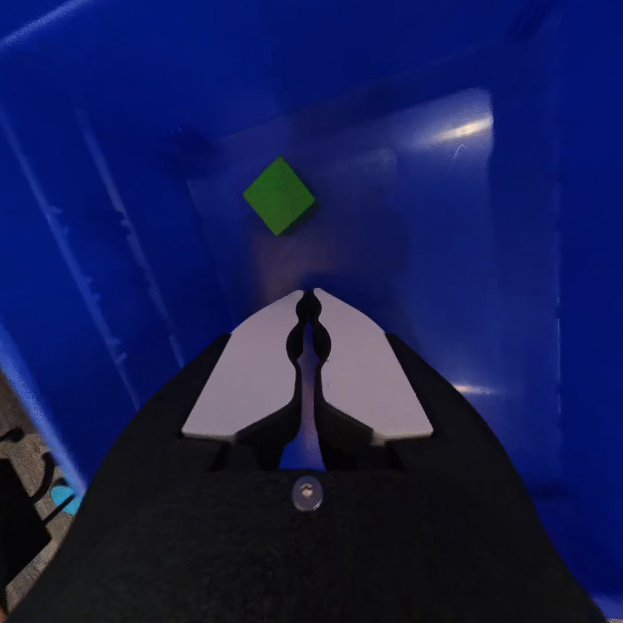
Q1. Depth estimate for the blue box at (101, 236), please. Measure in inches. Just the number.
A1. 3.9

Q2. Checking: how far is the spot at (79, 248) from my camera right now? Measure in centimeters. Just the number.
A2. 9.1

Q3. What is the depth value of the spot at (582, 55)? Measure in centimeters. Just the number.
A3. 10.2

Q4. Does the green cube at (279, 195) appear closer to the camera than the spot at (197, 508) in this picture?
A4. nope

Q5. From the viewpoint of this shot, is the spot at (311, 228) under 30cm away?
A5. yep

